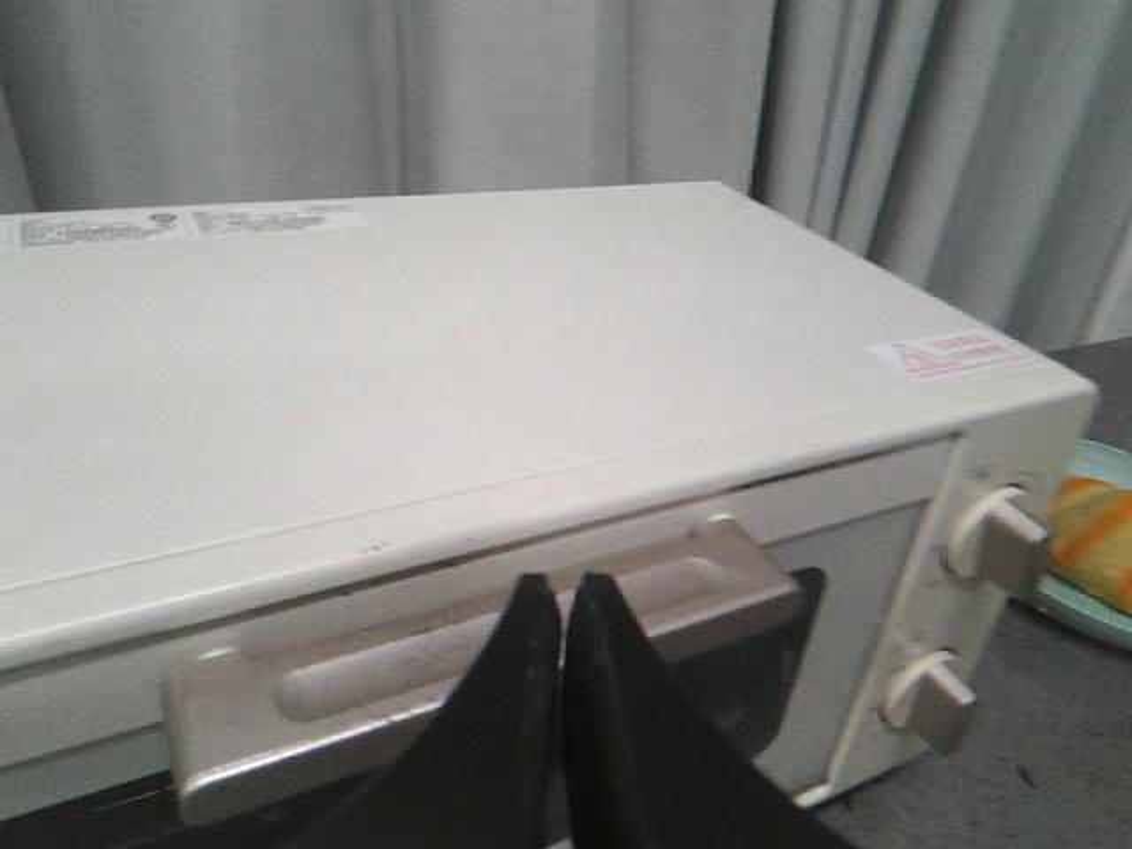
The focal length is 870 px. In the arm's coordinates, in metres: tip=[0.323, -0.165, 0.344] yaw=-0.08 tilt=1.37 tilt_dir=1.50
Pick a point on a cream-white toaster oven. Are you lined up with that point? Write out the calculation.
Cream-white toaster oven: pixel (301, 428)
Going straight down, the gripper lands at: (561, 781)
Error right in the image ~ -0.060 m
Error up in the image ~ 0.086 m
Image right, in the arm's axes = (cos(yaw), sin(yaw)) = (cos(-0.08), sin(-0.08)) = (0.997, -0.080)
Image up, in the arm's axes = (-sin(yaw), cos(yaw)) = (0.080, 0.997)
Move = error right * image right + error up * image up = -0.060 * (0.997, -0.080) + 0.086 * (0.080, 0.997) = (-0.053, 0.091) m
New position = tip + move = (0.323, -0.165) + (-0.053, 0.091) = (0.270, -0.074) m
Distance to move = sqrt((-0.053)**2 + 0.091**2) = 0.105 m
Lined up (within 0.02 m)? 0.105 >= 0.02, so no
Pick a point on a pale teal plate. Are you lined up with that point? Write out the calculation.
Pale teal plate: pixel (1086, 614)
Going straight down, the gripper lands at: (561, 781)
Error right in the image ~ 0.275 m
Error up in the image ~ 0.244 m
Image right, in the arm's axes = (cos(yaw), sin(yaw)) = (cos(-0.08), sin(-0.08)) = (0.997, -0.080)
Image up, in the arm's axes = (-sin(yaw), cos(yaw)) = (0.080, 0.997)
Move = error right * image right + error up * image up = 0.275 * (0.997, -0.080) + 0.244 * (0.080, 0.997) = (0.294, 0.221) m
New position = tip + move = (0.323, -0.165) + (0.294, 0.221) = (0.617, 0.056) m
Distance to move = sqrt(0.294**2 + 0.221**2) = 0.368 m
Lined up (within 0.02 m)? 0.368 >= 0.02, so no
